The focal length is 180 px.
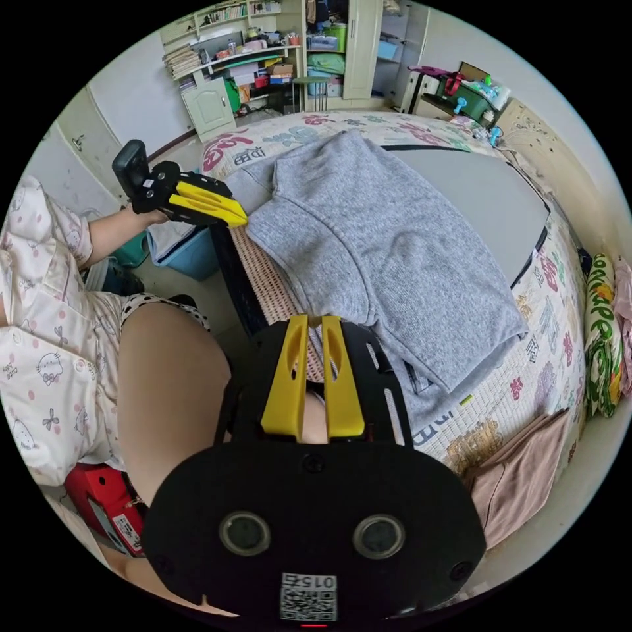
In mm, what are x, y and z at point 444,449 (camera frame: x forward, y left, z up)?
(296, -296, -289)

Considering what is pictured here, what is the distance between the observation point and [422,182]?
0.389 meters

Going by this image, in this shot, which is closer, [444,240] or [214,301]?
[444,240]

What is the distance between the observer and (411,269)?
288 mm

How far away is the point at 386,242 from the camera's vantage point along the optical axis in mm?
310

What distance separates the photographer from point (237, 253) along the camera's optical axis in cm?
41.6

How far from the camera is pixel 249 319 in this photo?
1.284 feet

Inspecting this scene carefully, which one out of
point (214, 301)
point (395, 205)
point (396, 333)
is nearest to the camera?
point (396, 333)

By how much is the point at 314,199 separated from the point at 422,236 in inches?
9.51

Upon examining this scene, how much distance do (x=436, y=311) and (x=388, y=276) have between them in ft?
0.366

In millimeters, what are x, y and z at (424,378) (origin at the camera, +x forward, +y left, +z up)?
(312, -213, -109)

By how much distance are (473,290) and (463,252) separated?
0.101 metres

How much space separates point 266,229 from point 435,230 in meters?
0.376

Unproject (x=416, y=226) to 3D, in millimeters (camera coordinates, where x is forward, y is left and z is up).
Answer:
(347, -230, 217)

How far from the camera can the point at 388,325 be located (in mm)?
272

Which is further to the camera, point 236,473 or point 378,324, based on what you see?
point 378,324

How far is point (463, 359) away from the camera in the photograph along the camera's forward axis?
28.8 cm

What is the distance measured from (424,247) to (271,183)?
42.9 centimetres

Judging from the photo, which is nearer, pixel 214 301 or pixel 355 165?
pixel 355 165

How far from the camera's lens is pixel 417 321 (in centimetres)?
27.3

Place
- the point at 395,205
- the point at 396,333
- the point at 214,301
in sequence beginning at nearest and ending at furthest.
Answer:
the point at 396,333
the point at 395,205
the point at 214,301

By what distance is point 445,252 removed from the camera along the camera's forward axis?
324mm

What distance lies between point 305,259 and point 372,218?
0.169 m
